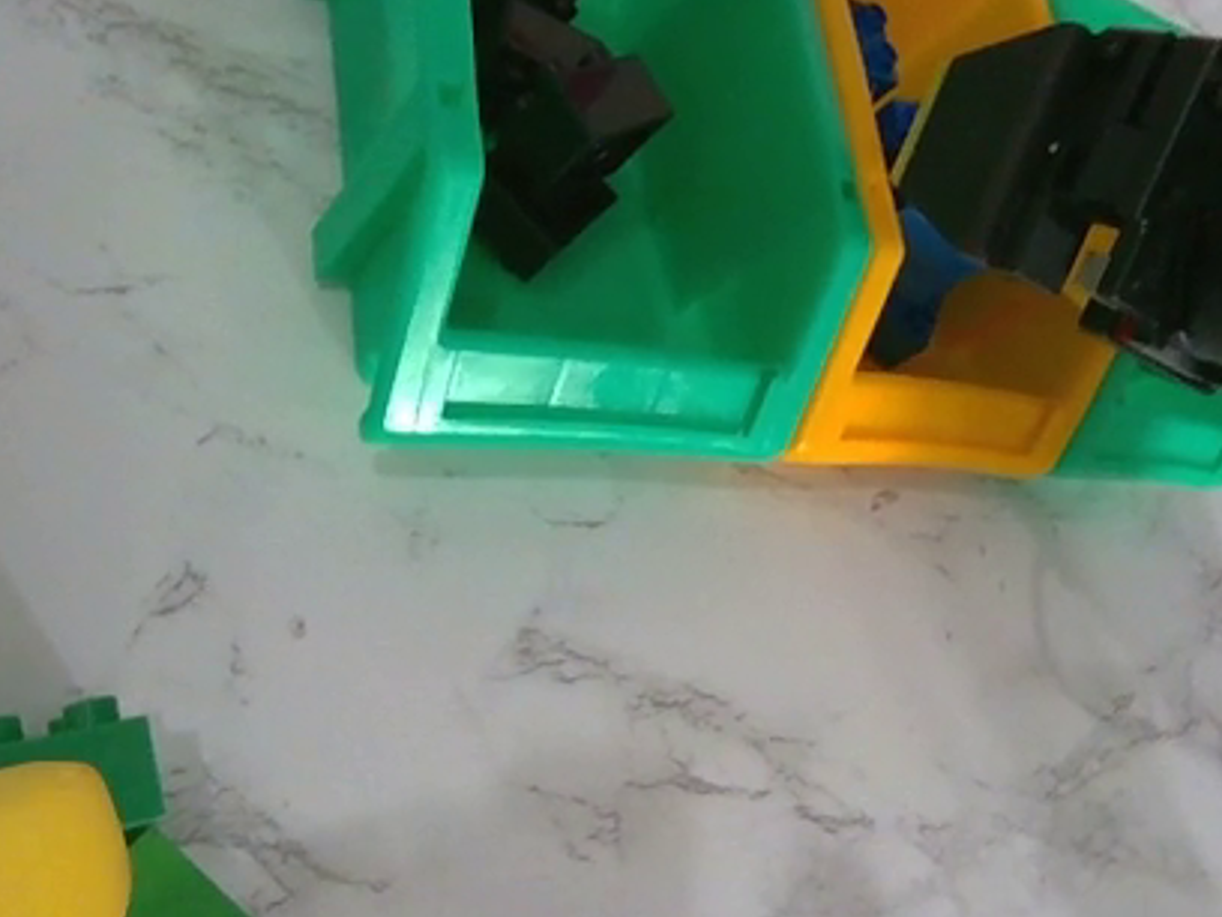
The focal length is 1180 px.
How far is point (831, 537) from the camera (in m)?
0.37
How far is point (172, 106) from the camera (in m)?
0.29
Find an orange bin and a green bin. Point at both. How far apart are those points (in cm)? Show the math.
Orange bin: pixel (989, 400), depth ≈ 36.5 cm
Green bin: pixel (738, 217), depth ≈ 33.5 cm
Offset across the image ≈ 9.4 cm
Depth offset = 36.5 − 33.5 = 3.0 cm
Straight-line distance = √(offset across the image² + depth offset²) = √(9.4² + 3.0²) = 9.9 cm
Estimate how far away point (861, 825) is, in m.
0.34
